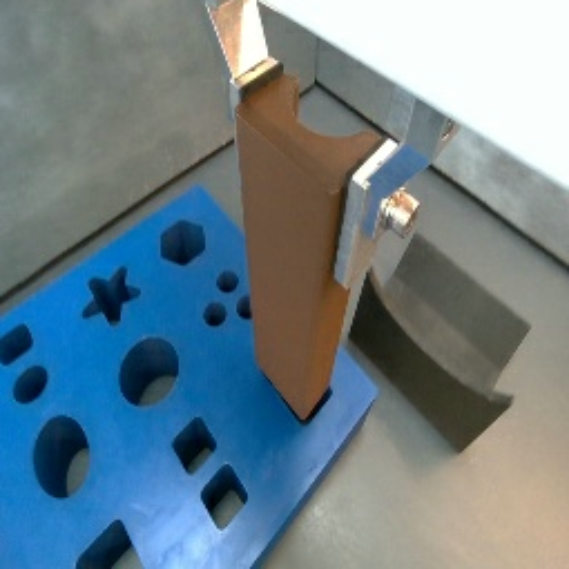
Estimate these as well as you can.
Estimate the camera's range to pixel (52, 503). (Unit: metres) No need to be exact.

~0.21 m

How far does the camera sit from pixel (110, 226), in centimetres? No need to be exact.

~39 cm

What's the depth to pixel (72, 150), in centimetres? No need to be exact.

~36 cm

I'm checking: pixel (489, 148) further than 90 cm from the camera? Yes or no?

No

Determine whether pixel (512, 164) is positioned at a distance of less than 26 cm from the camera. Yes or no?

No

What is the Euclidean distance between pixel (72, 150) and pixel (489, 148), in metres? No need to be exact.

~0.47 m

